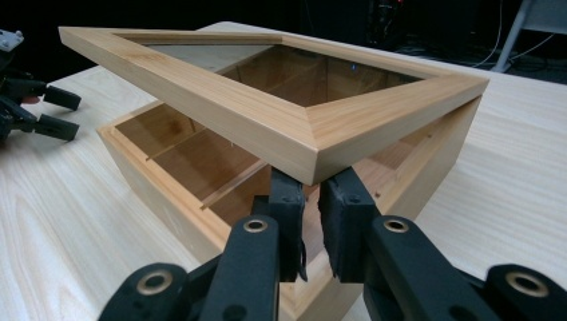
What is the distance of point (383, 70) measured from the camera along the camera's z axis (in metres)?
0.27

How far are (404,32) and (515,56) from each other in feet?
2.54

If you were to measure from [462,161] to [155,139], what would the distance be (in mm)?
301

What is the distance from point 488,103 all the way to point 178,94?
38.4 centimetres

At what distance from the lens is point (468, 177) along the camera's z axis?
0.27 meters

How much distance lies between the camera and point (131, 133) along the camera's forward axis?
258 millimetres

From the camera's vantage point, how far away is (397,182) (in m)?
0.17

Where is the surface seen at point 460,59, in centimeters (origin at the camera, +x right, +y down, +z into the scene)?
(124.0, -70.7, 200.1)

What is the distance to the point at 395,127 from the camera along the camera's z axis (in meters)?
0.11

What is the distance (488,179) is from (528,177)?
0.118ft

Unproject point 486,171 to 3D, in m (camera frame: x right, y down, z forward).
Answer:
(0.193, 0.010, 0.272)

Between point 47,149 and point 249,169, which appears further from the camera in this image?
point 47,149

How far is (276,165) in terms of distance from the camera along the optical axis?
89mm

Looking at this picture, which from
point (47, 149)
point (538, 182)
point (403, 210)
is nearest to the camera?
point (403, 210)

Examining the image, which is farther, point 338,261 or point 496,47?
point 496,47

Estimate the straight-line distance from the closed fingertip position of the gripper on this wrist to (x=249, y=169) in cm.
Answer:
18.5

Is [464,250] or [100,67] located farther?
[100,67]

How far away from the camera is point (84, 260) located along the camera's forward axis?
0.24 metres

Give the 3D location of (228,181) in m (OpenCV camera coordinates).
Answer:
(-0.052, 0.019, 0.278)

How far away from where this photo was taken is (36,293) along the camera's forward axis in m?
0.22

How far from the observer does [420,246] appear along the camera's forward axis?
0.205 feet

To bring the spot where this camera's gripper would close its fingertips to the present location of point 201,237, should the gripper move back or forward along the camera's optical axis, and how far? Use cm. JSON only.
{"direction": "forward", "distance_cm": 5.2}

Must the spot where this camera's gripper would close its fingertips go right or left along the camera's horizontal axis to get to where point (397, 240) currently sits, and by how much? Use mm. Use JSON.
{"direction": "right", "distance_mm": 17}

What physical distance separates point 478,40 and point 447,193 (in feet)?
7.89

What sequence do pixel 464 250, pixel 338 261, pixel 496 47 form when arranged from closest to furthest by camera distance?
pixel 338 261 → pixel 464 250 → pixel 496 47

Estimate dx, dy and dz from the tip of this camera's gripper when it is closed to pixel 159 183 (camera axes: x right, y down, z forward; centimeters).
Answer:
(-8.8, 0.6, 7.4)

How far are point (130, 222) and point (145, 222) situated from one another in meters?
0.01
